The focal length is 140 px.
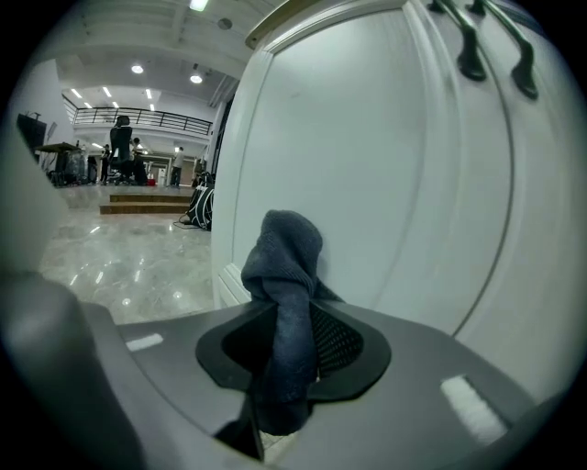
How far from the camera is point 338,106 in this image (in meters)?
0.07

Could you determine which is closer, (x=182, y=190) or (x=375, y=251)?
(x=375, y=251)

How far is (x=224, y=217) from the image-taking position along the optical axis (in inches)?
7.72

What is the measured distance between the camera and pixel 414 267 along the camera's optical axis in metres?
0.06

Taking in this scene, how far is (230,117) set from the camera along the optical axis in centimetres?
18.3

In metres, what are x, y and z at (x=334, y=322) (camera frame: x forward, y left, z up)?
(0.072, -0.022, -0.054)

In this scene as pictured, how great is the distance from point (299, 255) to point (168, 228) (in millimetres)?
1314

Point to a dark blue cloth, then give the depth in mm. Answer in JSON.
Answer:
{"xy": [288, 257], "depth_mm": 98}

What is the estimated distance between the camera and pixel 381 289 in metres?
0.07

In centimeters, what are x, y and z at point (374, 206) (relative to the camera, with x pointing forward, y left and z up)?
(6.8, -4.2, 1.4)

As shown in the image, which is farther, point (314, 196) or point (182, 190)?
point (182, 190)

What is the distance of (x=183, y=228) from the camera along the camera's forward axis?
955 mm

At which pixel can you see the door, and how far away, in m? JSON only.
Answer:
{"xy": [393, 165], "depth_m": 0.059}

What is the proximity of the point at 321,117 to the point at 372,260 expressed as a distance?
0.10 metres

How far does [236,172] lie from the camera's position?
167 mm

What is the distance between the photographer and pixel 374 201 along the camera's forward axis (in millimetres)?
68

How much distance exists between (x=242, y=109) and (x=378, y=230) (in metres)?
0.24

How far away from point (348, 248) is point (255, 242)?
10.2cm

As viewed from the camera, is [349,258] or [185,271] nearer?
[349,258]
